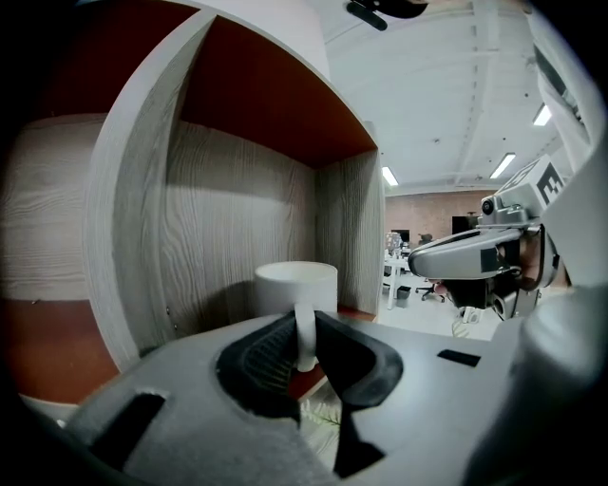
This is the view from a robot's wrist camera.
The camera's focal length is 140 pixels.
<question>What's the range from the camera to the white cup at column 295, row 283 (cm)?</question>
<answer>About 11.1 cm.</answer>
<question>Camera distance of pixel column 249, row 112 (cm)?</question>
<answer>It's about 11.9 cm away.</answer>
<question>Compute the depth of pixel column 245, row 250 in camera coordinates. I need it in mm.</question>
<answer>Maybe 180 mm.</answer>
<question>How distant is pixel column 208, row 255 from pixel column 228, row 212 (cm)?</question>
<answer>The distance is about 5.7 cm.</answer>
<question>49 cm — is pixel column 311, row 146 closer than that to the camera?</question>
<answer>Yep.</answer>
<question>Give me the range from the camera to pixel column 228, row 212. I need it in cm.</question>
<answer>About 16.0 cm.</answer>
